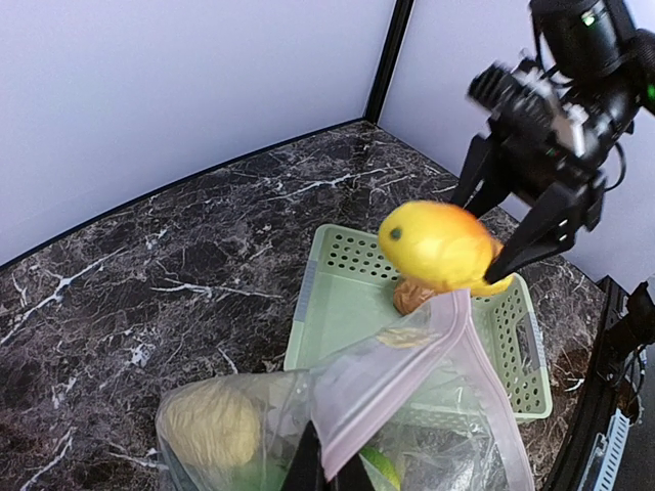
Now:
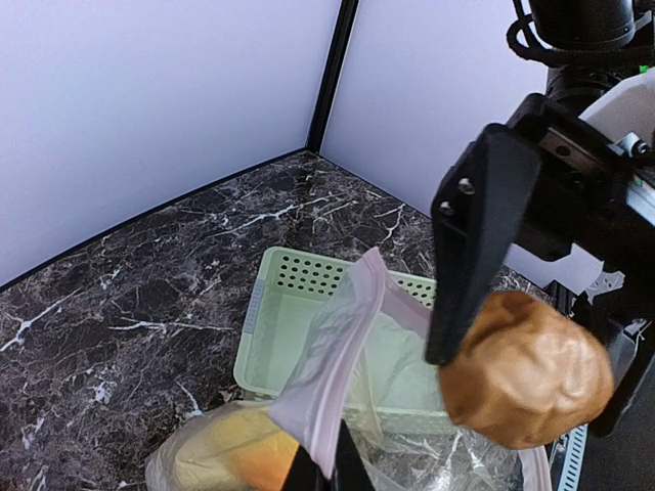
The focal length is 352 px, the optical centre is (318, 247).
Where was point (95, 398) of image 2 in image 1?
[132, 360]
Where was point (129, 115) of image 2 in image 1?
[183, 73]
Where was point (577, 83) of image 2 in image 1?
moved
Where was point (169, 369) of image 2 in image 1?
[211, 335]
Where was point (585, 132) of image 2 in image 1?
moved
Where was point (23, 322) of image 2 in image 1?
[62, 279]
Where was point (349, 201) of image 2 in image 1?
[407, 174]
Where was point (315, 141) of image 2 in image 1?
[373, 112]
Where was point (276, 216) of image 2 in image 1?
[332, 184]
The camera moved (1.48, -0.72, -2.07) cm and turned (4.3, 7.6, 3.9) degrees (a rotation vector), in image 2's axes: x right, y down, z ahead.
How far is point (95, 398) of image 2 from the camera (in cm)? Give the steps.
In image 1: (132, 360)
Lens distortion: too large to triangulate
Depth ≈ 32.2 cm
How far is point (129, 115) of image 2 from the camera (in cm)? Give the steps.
In image 1: (183, 73)
Lens distortion: too large to triangulate
Depth ≈ 47.1 cm
